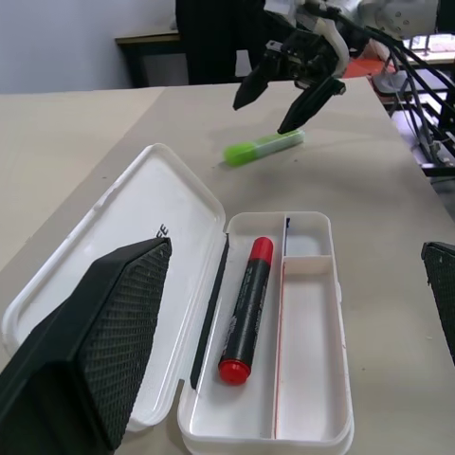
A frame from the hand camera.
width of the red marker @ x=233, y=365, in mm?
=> 18
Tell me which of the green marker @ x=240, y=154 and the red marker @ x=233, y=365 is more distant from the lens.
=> green marker
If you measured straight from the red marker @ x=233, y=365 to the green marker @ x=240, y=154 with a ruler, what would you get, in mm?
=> 286
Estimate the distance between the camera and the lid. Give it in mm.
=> 277
